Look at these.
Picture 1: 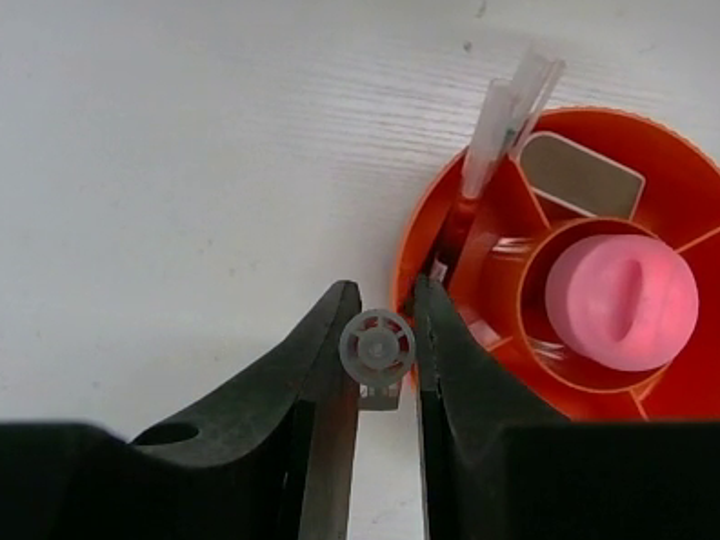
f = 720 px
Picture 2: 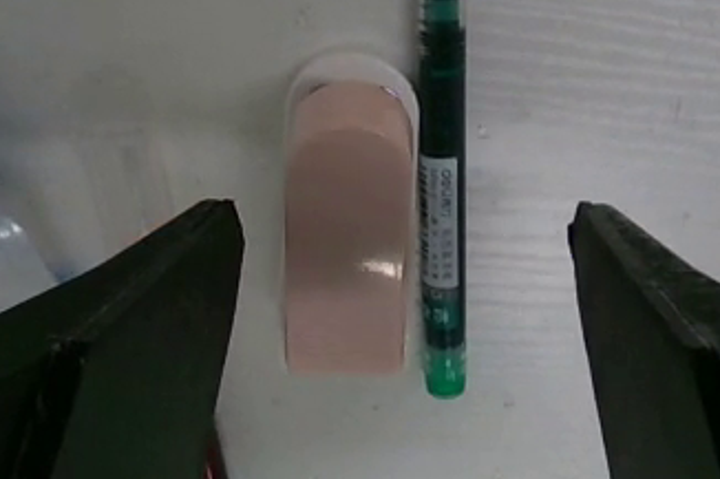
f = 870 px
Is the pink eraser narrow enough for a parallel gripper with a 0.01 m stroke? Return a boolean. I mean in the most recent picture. False
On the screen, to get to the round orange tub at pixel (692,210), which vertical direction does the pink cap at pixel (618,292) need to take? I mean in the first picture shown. Up
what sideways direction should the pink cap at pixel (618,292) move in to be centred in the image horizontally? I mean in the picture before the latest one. Left
